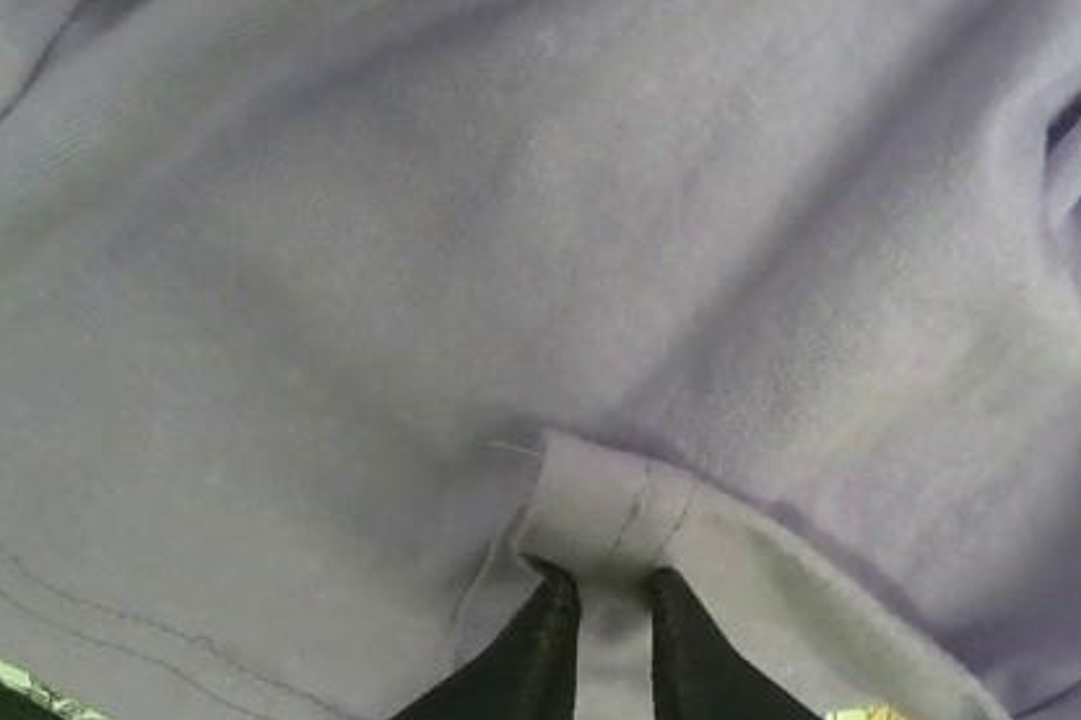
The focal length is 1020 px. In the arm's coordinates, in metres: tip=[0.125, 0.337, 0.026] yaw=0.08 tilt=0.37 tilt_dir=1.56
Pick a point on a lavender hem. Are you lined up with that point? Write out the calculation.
Lavender hem: pixel (601, 510)
Going straight down, the gripper lands at: (612, 585)
Offset right in the image ≈ -0.002 m
Offset up in the image ≈ 0.015 m
Image right, in the arm's axes = (cos(yaw), sin(yaw)) = (cos(0.08), sin(0.08)) = (0.997, 0.080)
Image up, in the arm's axes = (-sin(yaw), cos(yaw)) = (-0.080, 0.997)
Move = offset right × image right + offset up × image up = -0.002 × (0.997, 0.080) + 0.015 × (-0.080, 0.997) = (-0.003, 0.015) m
New position = tip + move = (0.125, 0.337) + (-0.003, 0.015) = (0.122, 0.352) m
Length of the move = √((-0.003)² + 0.015²) = 0.015 m
Lined up (within 0.02 m)? 0.015 < 0.02, so yes
